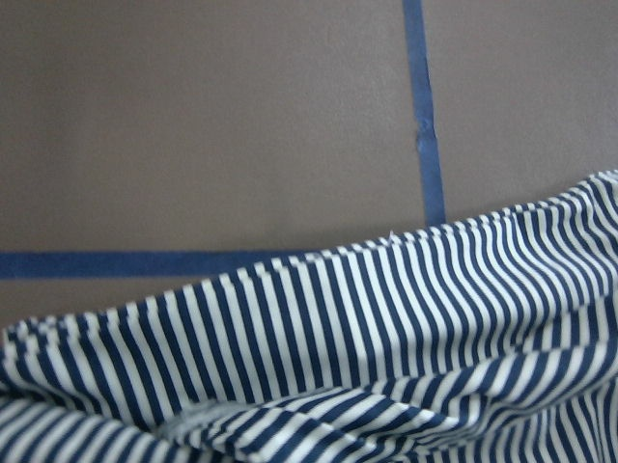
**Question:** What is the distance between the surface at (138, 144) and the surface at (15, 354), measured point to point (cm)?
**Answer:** About 8.7 centimetres, straight-line.

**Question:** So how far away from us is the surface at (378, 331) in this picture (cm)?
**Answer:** Depth: 17.1 centimetres.

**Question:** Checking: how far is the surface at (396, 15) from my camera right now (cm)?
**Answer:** Estimated at 21.1 centimetres.

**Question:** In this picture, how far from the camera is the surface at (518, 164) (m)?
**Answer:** Depth: 0.209 metres.

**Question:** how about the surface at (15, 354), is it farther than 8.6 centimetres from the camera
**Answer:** Yes

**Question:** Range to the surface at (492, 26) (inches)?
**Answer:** It's roughly 8.7 inches from the lens.

